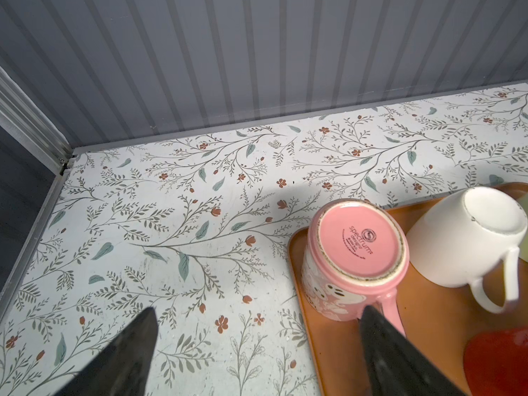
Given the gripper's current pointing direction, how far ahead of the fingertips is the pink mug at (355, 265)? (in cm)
8.6 centimetres

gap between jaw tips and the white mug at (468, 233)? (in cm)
24.5 centimetres

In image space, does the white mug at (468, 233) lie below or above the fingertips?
Above

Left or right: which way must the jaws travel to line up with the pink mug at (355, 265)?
Right

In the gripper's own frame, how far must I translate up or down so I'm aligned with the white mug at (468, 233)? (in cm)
5.6 centimetres down

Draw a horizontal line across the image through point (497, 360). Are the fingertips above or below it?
Above

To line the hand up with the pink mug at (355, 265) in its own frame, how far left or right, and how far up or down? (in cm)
8.2 centimetres right; 5.9 centimetres down

